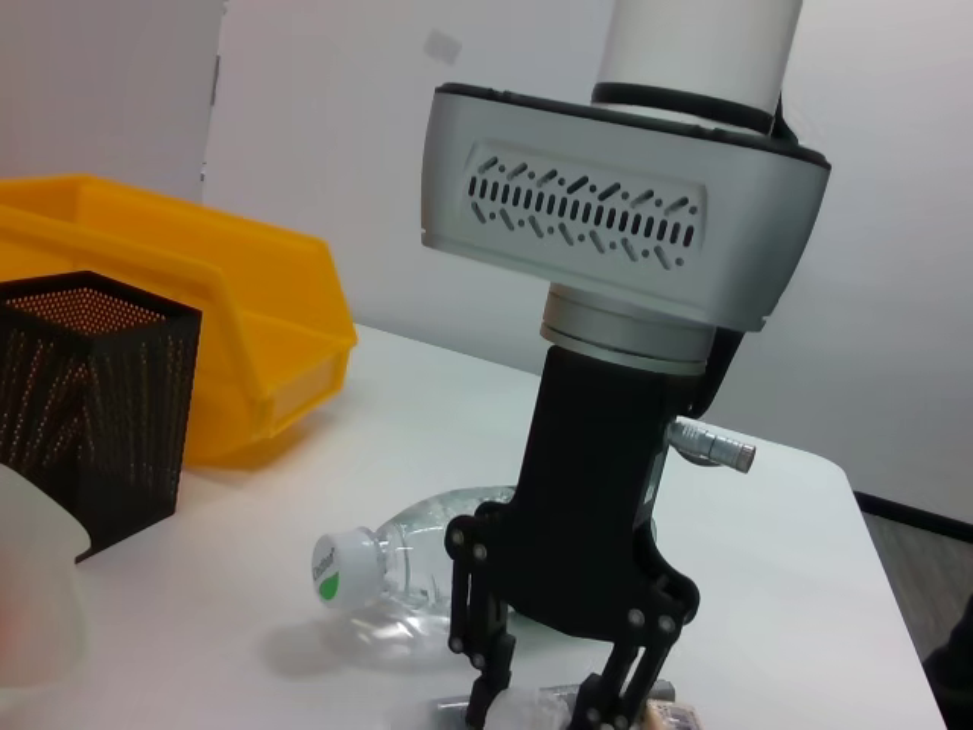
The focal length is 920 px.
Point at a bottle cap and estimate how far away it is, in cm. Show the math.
Location: (345, 563)
Endpoints: (339, 534), (355, 607)
Apparent size = √((355 − 339)² + (607 − 534)²) = 75 px
Real size ≈ 3.1 cm
Distance = focal length × real size / apparent size = 920 × 3.1 / 75 = 38.0 cm
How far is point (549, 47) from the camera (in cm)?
81.0
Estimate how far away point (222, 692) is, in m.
0.358
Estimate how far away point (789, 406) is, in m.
2.552
